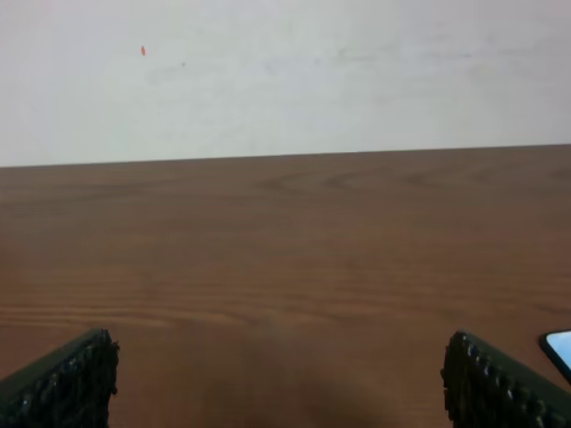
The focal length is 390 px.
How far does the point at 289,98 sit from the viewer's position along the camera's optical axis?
57.0cm

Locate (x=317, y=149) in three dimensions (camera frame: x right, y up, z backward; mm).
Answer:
(50, 102, -611)

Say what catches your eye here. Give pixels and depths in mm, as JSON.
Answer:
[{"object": "white wall", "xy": [281, 71], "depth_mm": 551}]

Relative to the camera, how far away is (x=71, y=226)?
1.517ft

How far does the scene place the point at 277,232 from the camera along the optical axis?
43.2cm

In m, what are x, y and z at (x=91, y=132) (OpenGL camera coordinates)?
(-0.302, 0.127, -0.596)

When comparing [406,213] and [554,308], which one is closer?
[554,308]

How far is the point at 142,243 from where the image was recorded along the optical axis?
1.399 ft

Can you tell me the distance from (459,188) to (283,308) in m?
0.306

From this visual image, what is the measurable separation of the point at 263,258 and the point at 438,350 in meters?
0.181

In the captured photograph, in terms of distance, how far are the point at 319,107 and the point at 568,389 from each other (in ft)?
1.460

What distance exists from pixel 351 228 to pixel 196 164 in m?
0.286

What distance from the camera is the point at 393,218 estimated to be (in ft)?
1.473

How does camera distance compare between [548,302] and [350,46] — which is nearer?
[548,302]

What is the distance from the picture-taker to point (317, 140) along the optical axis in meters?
0.604

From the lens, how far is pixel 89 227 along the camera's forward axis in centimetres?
45.8

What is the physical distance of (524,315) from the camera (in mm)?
314

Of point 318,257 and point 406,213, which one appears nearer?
point 318,257
